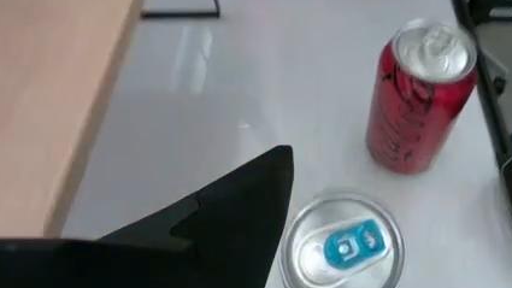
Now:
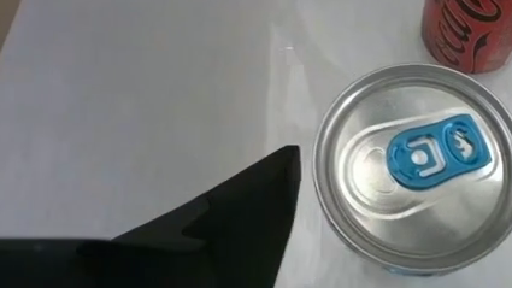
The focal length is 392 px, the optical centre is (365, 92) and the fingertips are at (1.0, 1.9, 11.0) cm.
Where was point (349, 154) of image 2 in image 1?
[302, 249]
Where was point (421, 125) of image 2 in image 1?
[345, 228]
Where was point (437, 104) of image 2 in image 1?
[356, 214]
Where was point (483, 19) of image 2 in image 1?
[408, 140]
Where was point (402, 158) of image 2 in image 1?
[333, 250]
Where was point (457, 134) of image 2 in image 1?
[366, 232]
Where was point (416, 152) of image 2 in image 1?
[342, 245]
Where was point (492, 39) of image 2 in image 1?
[415, 152]
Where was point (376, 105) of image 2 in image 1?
[318, 215]
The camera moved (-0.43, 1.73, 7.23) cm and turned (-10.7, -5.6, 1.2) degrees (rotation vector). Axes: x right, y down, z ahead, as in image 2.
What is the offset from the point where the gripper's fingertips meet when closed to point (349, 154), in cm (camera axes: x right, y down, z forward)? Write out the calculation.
Match in image 1: (302, 249)
Lens distortion: small, but the parallax is too slight for a reliable depth
Estimated depth: about 9.2 cm
Right of the camera = (x - centre x) * depth / focal length = (349 - 365) * 9.2 / 392 = -0.4 cm
Down from the camera = (y - centre y) * depth / focal length = (154 - 92) * 9.2 / 392 = 1.5 cm
From the fingertips = (right, down, depth) - fingertips = (-0.4, 1.5, 9.2) - (1.0, 1.9, 11.0) = (-1.4, -0.4, -1.8) cm
Between the fingers? maybe
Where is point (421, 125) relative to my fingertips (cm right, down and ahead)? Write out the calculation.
Match in image 1: (345, 228)
Lens distortion: small
With the camera's turn undone = (345, 228) rotated by (10.7, 5.6, -1.2) degrees = (385, 150)
Shift in x = 385 - 421 = -36 px
Pixels from centre = 385 - 365 = 20 px
Depth = (focal length * move right - pixels from centre * move ahead) / shift = (392 * (-0.43) - 20 * 7.23) / (-36) = (-168.56 - 144.6) / (-36) = -313.16 / (-36) = 8.7 cm
Right of the camera = (x - centre x) * depth / focal length = (421 - 365) * 8.7 / 392 = 1.2 cm
Down from the camera = (y - centre y) * depth / focal length = (125 - 92) * 8.7 / 392 = 0.7 cm
From the fingertips = (right, down, depth) - fingertips = (1.2, 0.7, 8.7) - (1.0, 1.9, 11.0) = (0.2, -1.2, -2.3) cm
Between the fingers? no
